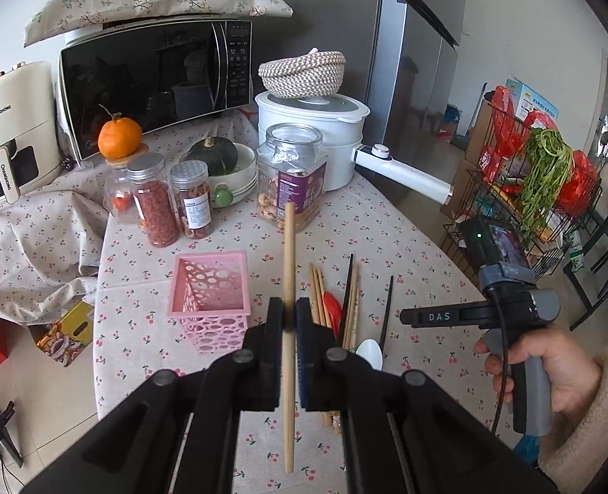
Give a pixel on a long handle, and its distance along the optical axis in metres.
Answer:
[403,171], 0.443 metres

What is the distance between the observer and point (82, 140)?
1.047 ft

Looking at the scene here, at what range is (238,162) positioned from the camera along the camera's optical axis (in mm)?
467

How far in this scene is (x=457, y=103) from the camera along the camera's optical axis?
1.96 m

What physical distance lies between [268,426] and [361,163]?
46.7 cm

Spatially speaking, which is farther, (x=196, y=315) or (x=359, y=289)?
(x=359, y=289)

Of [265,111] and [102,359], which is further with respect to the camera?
[265,111]

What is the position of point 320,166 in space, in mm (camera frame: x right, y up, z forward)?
(27, 127, 389)

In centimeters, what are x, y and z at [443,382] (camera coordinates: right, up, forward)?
(18.3, -17.6, 26.2)

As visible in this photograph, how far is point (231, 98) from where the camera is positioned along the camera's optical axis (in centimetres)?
53.9

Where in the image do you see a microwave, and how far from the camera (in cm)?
(154, 79), 37.3 cm

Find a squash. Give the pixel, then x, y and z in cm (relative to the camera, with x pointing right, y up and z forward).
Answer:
[216, 154], at (-15.4, 16.5, 41.6)

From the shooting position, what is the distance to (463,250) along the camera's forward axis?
59.7 cm

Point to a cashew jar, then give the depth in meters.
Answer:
(293, 175), 0.359 meters

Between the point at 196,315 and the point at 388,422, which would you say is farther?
the point at 196,315

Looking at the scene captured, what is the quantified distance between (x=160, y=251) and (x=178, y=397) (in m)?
0.37

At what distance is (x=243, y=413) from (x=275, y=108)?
45.6 cm

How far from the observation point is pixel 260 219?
45.2 cm

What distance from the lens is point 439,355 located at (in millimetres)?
292

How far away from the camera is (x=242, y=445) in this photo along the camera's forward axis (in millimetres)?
199

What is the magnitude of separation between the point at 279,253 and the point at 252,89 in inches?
18.47

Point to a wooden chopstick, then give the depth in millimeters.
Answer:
(288,262), 139 millimeters

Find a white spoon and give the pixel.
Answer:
(368,352)
